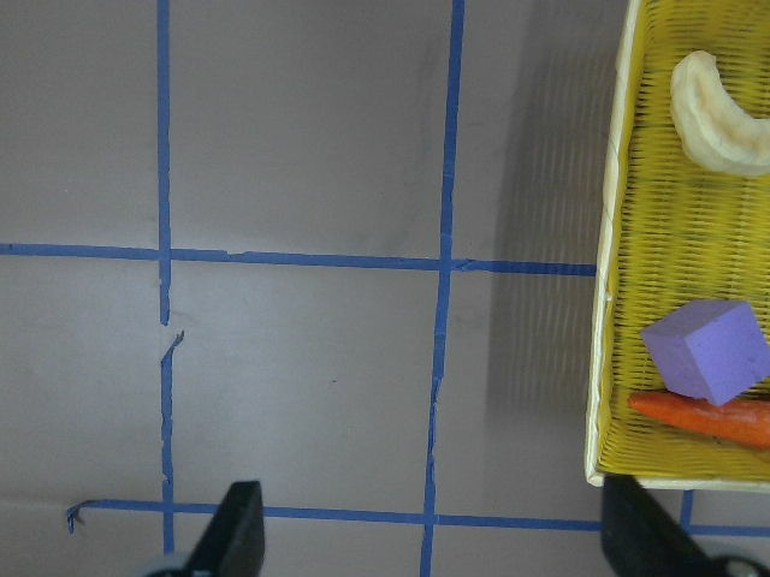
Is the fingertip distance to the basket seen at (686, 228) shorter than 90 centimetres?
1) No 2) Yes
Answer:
2)
